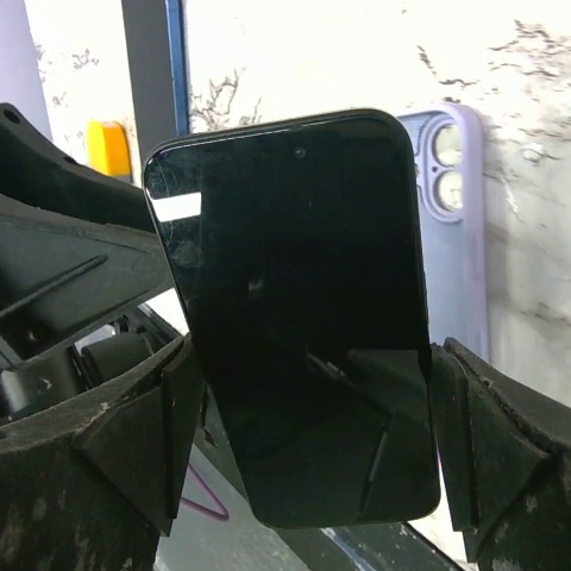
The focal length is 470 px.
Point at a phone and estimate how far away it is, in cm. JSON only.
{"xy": [287, 220], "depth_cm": 12.2}
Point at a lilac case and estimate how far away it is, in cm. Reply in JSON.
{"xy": [451, 232], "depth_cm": 19.5}
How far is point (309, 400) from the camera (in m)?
0.144
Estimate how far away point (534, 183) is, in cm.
16.5
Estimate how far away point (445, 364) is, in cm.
12.5
